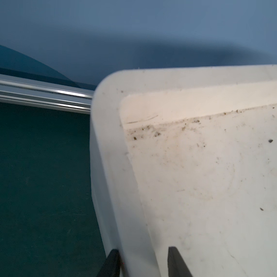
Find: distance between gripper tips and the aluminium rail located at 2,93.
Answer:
Roughly 315 millimetres.
